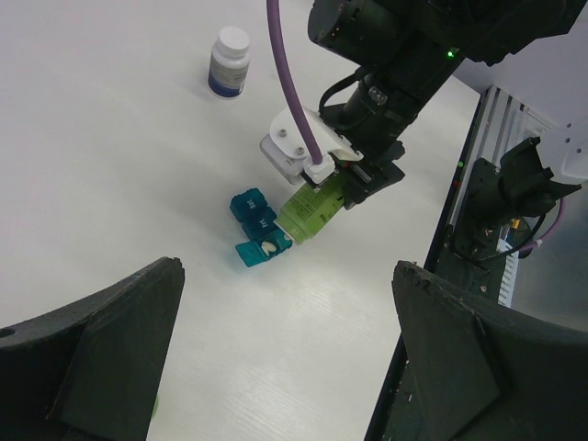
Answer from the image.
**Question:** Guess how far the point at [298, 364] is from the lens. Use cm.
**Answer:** 40.2 cm

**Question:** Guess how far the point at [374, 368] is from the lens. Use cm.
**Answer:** 42.6 cm

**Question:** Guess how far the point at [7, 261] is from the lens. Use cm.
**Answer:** 35.6 cm

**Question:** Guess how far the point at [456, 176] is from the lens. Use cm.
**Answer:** 59.8 cm

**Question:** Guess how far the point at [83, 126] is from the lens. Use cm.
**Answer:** 43.4 cm

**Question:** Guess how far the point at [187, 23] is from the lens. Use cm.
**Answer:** 54.5 cm

